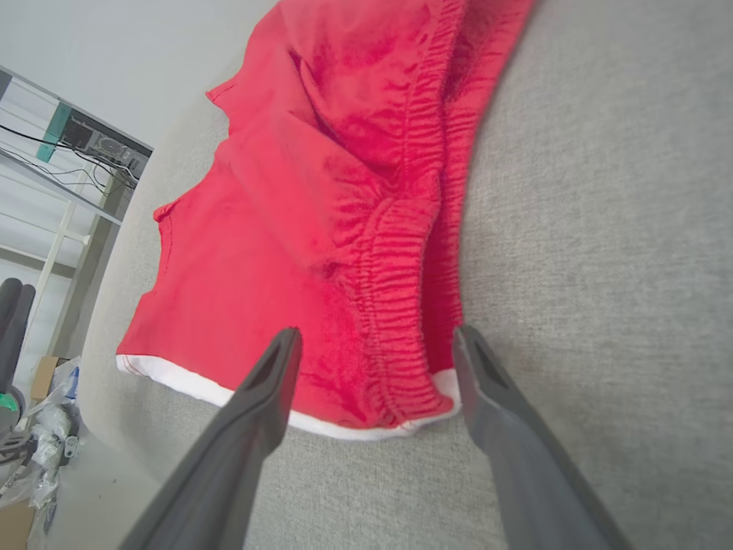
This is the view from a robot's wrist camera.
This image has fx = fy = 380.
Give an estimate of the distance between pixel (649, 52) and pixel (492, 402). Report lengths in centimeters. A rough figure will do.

Roughly 10 cm.

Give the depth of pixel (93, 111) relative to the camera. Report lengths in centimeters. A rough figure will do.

I'd say 92 cm.

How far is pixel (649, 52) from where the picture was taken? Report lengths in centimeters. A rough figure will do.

About 10 cm.

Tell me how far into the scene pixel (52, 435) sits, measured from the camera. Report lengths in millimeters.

1426 mm or so.

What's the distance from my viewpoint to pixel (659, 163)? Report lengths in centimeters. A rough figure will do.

Depth: 9 cm.

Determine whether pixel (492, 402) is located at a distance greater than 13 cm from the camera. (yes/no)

No

